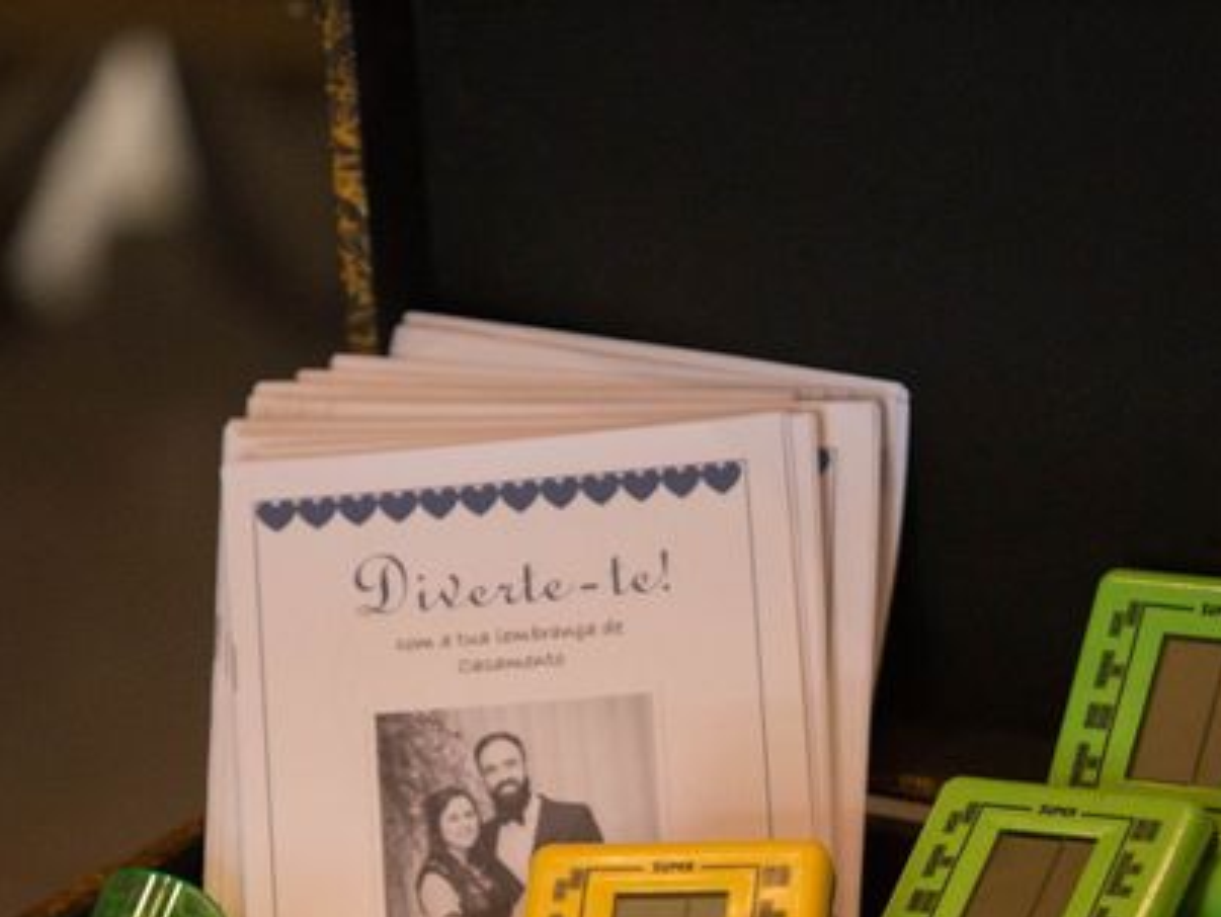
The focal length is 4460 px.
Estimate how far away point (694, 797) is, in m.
1.188
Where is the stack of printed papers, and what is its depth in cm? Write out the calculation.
Position in the image: (530, 627)
Edges: (208, 803), (906, 426)
Size in pixels = √((906 − 208)² + (803 − 426)²) = 793 px
Actual size ≈ 21.5 cm
Distance from the camera = focal length × actual size ÷ size in pixels = 4460 × 21.5 ÷ 793 = 120.9 cm
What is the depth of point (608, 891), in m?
1.080
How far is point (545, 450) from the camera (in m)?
1.204
